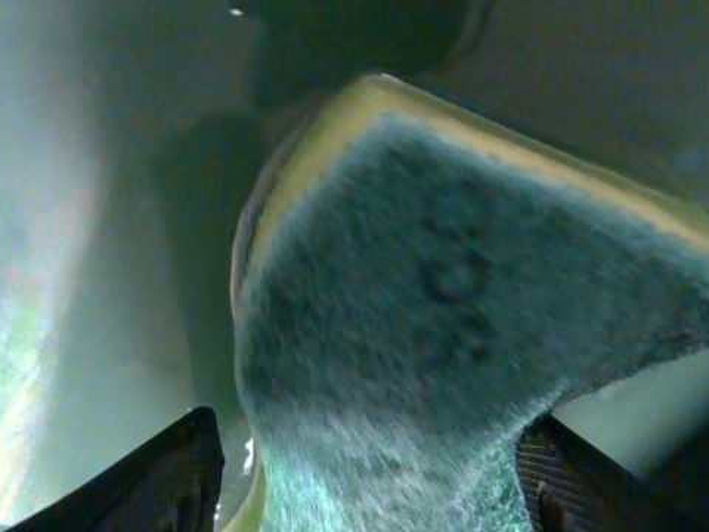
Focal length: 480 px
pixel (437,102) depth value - 7.2 cm
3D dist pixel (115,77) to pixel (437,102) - 4.7 cm
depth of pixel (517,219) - 6.8 cm
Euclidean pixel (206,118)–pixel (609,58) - 6.1 cm
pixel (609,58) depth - 7.0 cm
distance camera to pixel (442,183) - 6.8 cm
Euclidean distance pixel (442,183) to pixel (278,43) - 3.1 cm
